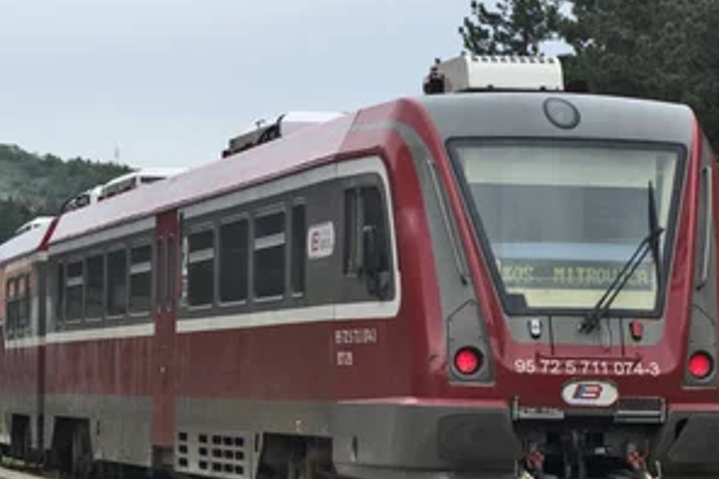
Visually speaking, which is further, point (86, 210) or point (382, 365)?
point (86, 210)

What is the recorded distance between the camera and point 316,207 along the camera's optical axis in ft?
58.4

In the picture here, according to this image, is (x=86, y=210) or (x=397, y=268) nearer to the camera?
(x=397, y=268)

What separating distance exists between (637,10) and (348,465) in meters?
37.9

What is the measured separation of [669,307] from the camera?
53.0 ft

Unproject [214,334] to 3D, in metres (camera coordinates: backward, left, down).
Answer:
(-20.49, 1.33, 0.87)

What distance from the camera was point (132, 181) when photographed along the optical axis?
85.2 ft

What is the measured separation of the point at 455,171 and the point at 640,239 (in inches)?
56.5

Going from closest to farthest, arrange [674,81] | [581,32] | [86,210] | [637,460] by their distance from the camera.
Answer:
1. [637,460]
2. [86,210]
3. [674,81]
4. [581,32]

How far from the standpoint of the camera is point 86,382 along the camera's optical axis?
26.2 metres

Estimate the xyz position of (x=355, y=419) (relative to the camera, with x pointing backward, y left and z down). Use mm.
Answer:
(-16616, 27, 1338)

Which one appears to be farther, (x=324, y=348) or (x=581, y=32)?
(x=581, y=32)

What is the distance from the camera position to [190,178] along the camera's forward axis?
71.8ft

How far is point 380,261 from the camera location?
1632cm

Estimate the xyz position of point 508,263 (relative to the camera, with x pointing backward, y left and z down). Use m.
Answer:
(-15.86, -1.06, 0.17)

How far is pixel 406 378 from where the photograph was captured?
15828 mm

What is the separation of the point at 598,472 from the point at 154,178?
10461mm

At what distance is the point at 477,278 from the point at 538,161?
1103 millimetres

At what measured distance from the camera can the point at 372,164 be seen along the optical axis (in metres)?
16.6

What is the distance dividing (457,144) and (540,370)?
1766 millimetres

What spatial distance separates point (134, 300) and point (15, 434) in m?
9.44

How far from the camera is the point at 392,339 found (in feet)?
52.7

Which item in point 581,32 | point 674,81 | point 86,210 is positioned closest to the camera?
point 86,210
